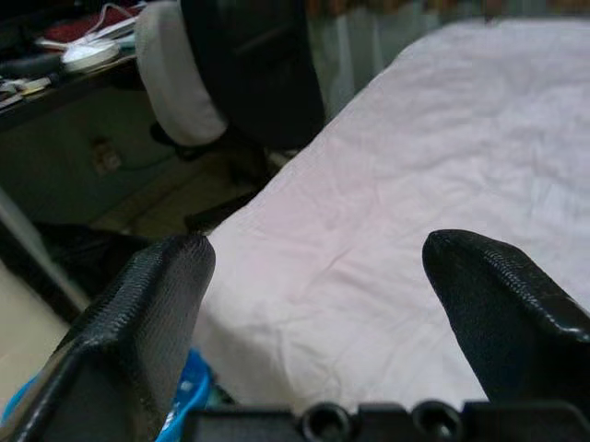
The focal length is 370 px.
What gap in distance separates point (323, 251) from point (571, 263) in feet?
0.863

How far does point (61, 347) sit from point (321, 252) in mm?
415

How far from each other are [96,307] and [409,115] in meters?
0.701

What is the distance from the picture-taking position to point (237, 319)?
1.444 ft

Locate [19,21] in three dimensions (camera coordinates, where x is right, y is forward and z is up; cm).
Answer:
(-73.2, 99.6, 52.3)

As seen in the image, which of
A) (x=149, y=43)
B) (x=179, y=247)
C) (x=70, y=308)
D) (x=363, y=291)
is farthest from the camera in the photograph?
(x=70, y=308)

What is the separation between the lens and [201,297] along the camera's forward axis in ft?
0.318

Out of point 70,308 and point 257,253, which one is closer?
point 257,253

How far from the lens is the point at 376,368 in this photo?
0.347m

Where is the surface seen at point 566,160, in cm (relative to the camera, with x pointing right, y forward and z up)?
(36.7, 50.1, 7.7)

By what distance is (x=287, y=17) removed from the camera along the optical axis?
3.086 feet

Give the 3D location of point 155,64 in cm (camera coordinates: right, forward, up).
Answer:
(-28.9, 77.1, 31.7)

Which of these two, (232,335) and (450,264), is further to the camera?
(232,335)

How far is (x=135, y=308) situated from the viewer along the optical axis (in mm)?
64

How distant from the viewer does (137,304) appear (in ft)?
0.212

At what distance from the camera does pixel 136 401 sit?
0.066 meters

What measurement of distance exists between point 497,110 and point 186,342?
69.3 centimetres

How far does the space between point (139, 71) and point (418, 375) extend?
30.82 inches

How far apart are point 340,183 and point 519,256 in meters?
0.494

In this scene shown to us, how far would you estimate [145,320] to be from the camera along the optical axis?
0.211ft

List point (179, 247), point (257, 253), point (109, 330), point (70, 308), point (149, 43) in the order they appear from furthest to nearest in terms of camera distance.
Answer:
point (70, 308), point (149, 43), point (257, 253), point (179, 247), point (109, 330)

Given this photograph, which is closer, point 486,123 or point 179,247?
point 179,247

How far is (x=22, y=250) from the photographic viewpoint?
860mm
